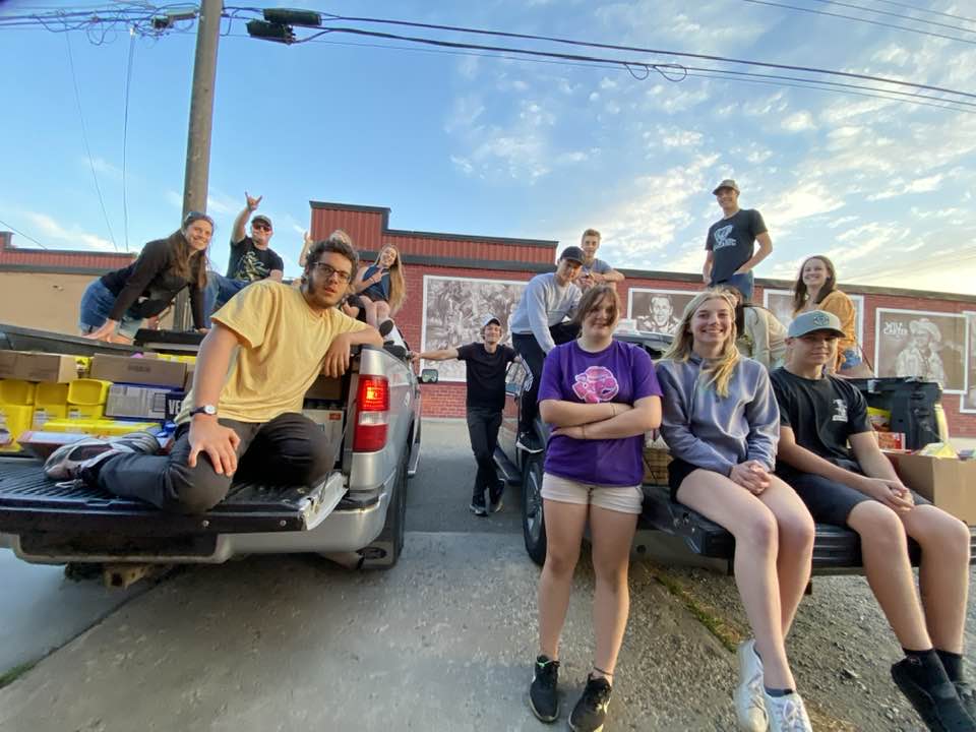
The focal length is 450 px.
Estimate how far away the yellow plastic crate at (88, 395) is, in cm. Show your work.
Endpoints: (67, 393), (108, 393)
True span: about 25.1 cm
Span in the image = 108 - 67 = 41 px
Depth = focal length * true span / span in the image = 450 * 25.1 / 41 = 275.5 cm
